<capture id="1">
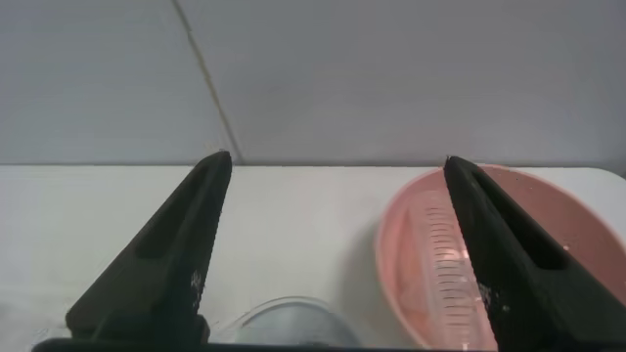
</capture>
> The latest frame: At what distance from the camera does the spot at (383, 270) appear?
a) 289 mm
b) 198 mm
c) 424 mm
b
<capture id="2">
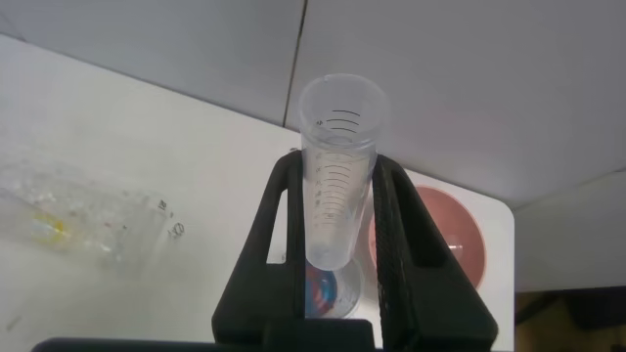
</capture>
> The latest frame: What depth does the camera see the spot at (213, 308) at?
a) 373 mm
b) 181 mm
a
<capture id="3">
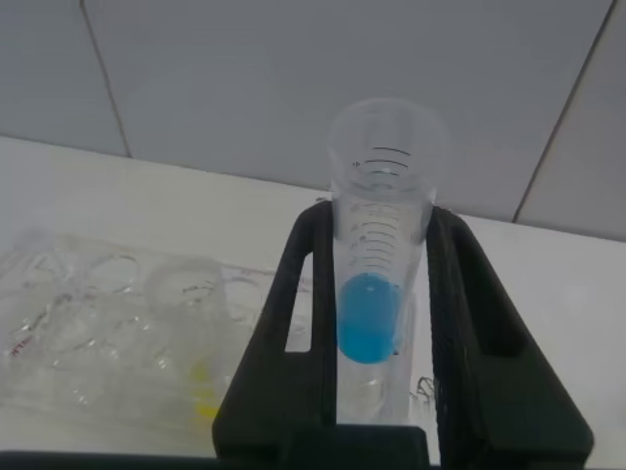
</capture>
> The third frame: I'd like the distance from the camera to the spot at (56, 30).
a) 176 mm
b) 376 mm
b
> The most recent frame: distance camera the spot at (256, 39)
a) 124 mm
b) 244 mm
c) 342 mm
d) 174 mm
c
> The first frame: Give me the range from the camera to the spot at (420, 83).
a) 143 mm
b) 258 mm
b
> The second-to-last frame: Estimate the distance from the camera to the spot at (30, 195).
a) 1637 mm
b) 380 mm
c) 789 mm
b
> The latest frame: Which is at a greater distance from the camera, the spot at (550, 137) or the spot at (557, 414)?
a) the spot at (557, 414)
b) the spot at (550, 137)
b
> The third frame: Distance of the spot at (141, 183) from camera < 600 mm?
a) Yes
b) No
a
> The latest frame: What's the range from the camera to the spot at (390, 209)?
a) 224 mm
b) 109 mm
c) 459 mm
b
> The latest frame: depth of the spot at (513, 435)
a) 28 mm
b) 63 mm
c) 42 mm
b
